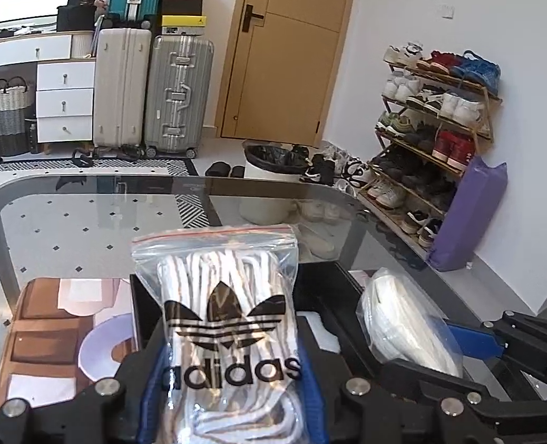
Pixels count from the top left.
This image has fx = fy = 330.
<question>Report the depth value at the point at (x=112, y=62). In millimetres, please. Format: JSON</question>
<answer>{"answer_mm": 1430}</answer>
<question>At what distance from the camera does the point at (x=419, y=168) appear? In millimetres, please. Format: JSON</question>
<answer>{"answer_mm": 1693}</answer>
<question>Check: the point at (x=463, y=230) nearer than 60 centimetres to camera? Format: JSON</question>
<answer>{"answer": false}</answer>
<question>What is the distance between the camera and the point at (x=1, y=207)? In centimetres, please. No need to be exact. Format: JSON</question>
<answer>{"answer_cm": 36}</answer>
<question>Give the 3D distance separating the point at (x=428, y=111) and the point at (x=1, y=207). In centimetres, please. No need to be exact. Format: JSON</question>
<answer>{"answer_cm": 169}</answer>
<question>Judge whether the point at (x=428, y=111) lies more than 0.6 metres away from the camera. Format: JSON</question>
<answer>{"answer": true}</answer>
